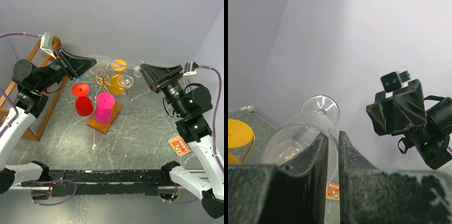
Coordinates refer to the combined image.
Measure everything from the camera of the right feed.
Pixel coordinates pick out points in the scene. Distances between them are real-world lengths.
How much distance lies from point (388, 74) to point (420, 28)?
404mm

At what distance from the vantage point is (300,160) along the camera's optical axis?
9.1 centimetres

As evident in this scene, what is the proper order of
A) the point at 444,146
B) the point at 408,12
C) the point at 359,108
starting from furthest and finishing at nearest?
the point at 359,108 → the point at 408,12 → the point at 444,146

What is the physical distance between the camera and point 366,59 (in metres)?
0.75

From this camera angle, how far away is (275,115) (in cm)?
96.4

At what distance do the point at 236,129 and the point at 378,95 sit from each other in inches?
11.42

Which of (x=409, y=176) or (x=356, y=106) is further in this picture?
(x=356, y=106)

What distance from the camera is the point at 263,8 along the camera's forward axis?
68.2cm

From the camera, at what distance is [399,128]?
337 millimetres

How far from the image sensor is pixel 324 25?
2.467 ft

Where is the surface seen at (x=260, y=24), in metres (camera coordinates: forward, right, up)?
(0.713, -0.311, 0.340)

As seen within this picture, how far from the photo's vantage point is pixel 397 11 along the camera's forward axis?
67.7 cm

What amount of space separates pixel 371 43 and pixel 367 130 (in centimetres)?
37.3

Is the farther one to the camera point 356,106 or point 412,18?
point 356,106

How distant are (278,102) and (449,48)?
79.6 centimetres

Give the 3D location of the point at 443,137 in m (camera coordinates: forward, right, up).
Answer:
(0.405, 0.233, -0.057)

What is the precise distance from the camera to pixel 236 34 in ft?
2.12
